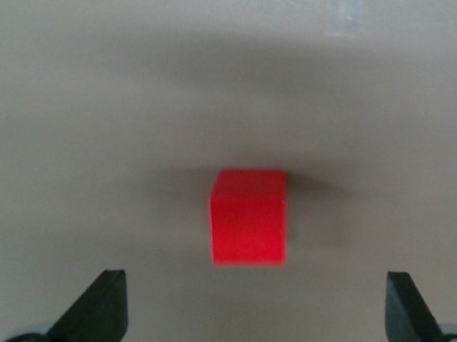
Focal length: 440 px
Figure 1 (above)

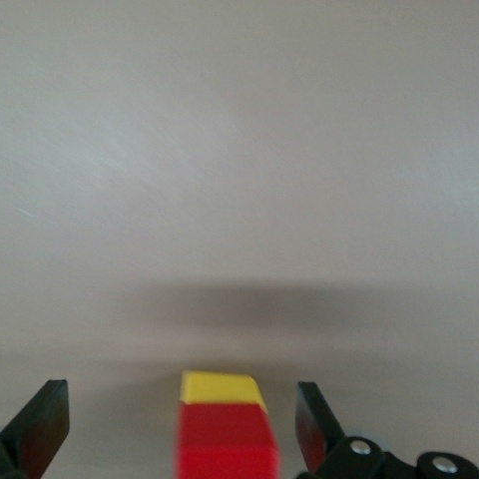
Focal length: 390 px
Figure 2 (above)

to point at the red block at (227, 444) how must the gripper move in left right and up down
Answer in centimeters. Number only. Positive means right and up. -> [2.0, -3.6]
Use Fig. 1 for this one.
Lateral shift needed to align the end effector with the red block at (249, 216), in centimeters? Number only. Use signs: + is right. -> -1.3
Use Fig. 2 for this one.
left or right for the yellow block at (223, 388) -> right
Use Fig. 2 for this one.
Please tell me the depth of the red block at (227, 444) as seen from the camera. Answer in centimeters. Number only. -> 18.5
